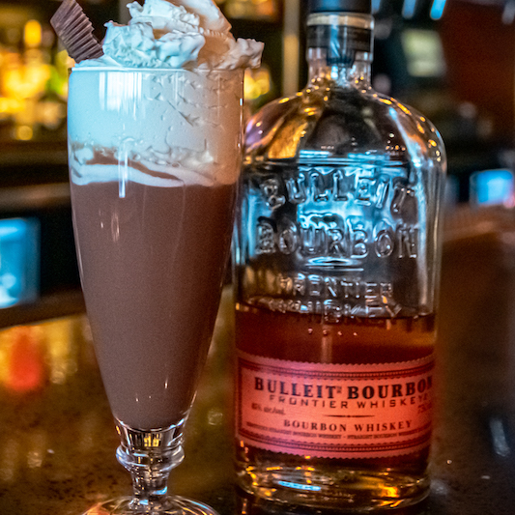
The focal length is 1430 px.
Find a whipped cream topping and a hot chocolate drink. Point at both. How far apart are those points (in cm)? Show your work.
Whipped cream topping: pixel (162, 97), depth ≈ 69.2 cm
Hot chocolate drink: pixel (157, 196), depth ≈ 71.2 cm
Difference in the image plane ≈ 4.8 cm
Depth difference = 71.2 - 69.2 = 2.0 cm
Total distance = √(difference in the image plane² + depth difference²) = √(4.8² + 2.0²) = 5.2 cm
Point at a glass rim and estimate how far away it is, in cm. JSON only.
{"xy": [151, 69], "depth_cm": 69.0}
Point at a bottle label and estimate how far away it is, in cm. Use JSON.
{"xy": [334, 407], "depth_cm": 73.6}
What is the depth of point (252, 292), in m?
0.78
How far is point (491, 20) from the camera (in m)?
5.22
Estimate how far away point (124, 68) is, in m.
0.69
